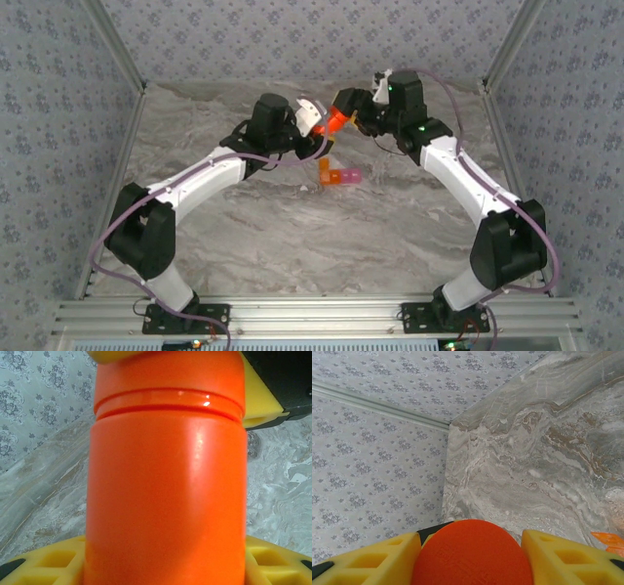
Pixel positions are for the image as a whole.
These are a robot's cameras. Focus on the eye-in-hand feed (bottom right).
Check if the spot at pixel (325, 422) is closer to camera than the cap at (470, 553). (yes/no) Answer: No.
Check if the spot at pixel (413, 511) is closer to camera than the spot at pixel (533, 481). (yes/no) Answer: No.
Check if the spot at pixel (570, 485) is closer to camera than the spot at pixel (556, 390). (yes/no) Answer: Yes.
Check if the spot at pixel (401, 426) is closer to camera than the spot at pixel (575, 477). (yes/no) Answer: No.
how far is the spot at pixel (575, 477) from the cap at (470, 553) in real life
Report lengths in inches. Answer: 11.7
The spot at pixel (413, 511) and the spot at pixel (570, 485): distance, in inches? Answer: 23.2
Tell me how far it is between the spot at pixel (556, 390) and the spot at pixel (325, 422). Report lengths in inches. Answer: 27.4
